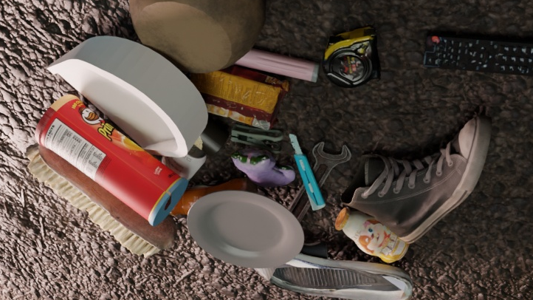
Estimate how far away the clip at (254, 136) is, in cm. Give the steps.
Edges: (230, 130), (286, 140)
Actual size across the view ≈ 8.1 cm
Size in pixels = sqrt((286 - 230)^2 + (140 - 130)^2) = 57 px
Focal length ≈ 680 px
Distance from the camera = focal length * actual size / size in pixels = 680 * 8.1 / 57 = 96.6 cm
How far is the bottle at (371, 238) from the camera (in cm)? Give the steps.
Edges: (338, 213), (402, 257)
Actual size across the view ≈ 11.7 cm
Size in pixels = sqrt((402 - 338)^2 + (257 - 213)^2) = 78 px
Distance from the camera = focal length * actual size / size in pixels = 680 * 11.7 / 78 = 102.0 cm
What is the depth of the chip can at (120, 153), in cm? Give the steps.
Edges: (45, 112), (173, 208)
Actual size across the view ≈ 23.0 cm
Size in pixels = sqrt((173 - 45)^2 + (208 - 112)^2) = 160 px
Distance from the camera = focal length * actual size / size in pixels = 680 * 23.0 / 160 = 97.8 cm
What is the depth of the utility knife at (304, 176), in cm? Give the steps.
Edges: (290, 133), (320, 209)
Actual size across the view ≈ 11.9 cm
Size in pixels = sqrt((320 - 290)^2 + (209 - 133)^2) = 82 px
Distance from the camera = focal length * actual size / size in pixels = 680 * 11.9 / 82 = 98.7 cm
